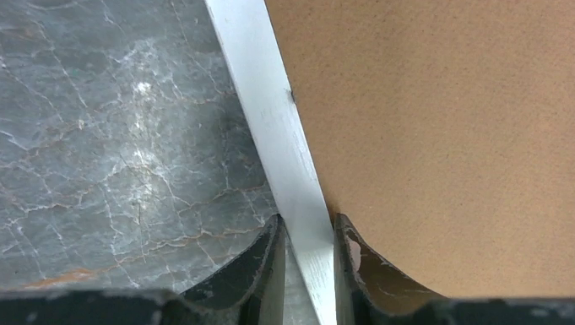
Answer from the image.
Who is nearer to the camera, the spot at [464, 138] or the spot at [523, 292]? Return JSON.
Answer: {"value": "spot at [464, 138]"}
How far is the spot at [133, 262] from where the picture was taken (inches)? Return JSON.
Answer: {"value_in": 6.3}
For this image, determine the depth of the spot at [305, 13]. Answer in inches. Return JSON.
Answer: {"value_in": 5.3}
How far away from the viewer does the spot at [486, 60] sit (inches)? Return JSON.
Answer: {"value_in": 5.6}
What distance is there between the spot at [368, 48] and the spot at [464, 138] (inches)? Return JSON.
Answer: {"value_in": 2.3}
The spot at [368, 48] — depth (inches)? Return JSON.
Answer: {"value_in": 5.4}
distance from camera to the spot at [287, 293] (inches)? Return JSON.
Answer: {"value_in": 7.0}
